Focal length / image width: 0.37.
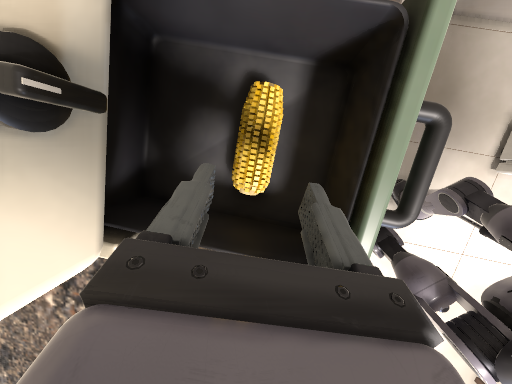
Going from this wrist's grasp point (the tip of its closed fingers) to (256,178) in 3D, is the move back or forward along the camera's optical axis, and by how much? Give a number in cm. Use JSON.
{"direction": "forward", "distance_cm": 7.0}

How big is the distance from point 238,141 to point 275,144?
1.65 inches

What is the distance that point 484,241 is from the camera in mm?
1159

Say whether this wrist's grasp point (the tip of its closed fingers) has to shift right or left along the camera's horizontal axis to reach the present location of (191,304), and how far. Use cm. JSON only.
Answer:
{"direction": "left", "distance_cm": 1.8}

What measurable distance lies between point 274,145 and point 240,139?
3.8cm

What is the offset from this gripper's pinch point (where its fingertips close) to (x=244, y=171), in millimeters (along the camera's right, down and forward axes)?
(-15, -21, 69)

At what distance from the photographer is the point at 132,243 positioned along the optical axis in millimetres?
62

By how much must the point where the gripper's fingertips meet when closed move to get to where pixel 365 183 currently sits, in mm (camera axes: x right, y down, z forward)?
(84, -5, 7)

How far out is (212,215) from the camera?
261 mm

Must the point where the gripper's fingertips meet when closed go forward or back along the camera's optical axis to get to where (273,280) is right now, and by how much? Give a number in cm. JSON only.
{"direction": "back", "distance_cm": 9.3}

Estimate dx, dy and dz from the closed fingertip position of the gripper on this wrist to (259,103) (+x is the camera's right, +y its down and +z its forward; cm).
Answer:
(0.1, -8.9, 5.6)

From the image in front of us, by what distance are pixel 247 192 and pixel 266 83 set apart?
0.116 metres

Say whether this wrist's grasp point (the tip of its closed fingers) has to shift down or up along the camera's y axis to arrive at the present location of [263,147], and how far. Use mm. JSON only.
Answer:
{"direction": "up", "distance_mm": 46}

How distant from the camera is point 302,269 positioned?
0.217 feet

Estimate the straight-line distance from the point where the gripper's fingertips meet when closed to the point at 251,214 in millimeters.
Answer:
127

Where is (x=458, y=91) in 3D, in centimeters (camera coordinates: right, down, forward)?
(102.5, -50.9, 103.4)

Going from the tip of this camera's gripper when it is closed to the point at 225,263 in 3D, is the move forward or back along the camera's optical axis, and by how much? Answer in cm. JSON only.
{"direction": "back", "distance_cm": 9.1}

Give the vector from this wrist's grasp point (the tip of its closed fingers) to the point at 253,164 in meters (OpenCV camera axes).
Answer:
(-0.005, -0.028, 0.065)

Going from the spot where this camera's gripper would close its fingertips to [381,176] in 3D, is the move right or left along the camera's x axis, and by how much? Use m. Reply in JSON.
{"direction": "right", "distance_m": 0.088}

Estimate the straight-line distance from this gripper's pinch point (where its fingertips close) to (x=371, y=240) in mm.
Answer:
94
